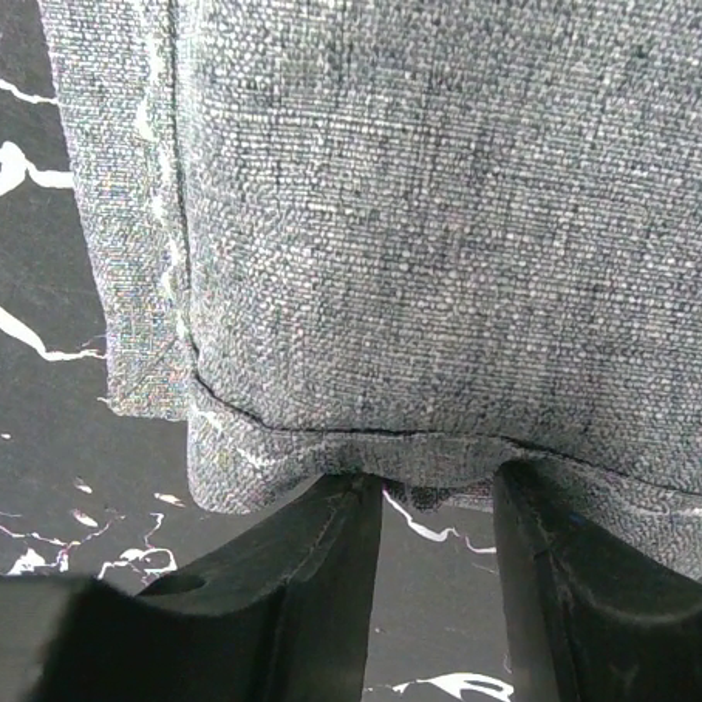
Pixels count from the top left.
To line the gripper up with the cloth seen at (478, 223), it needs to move 0.7cm to the right.
